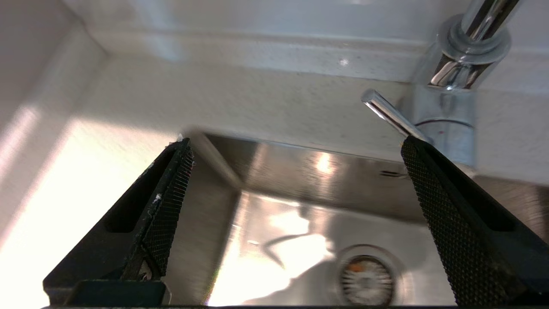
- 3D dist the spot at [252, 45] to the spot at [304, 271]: 35.5 centimetres
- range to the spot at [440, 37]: 20.2 centimetres
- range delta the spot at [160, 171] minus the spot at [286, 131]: -21.7 centimetres
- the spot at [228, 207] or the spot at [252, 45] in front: the spot at [252, 45]
